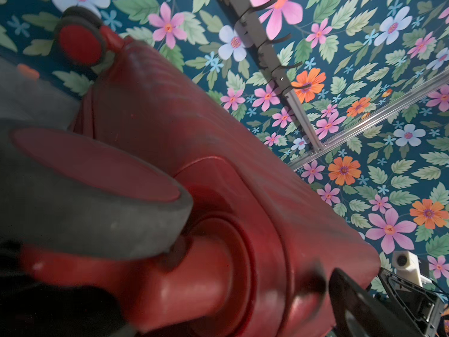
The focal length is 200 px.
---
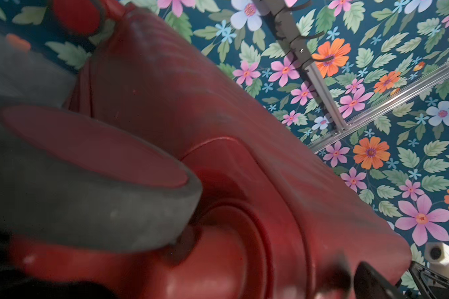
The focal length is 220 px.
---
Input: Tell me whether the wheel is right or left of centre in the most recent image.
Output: left
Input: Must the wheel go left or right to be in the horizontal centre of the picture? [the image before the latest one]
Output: right
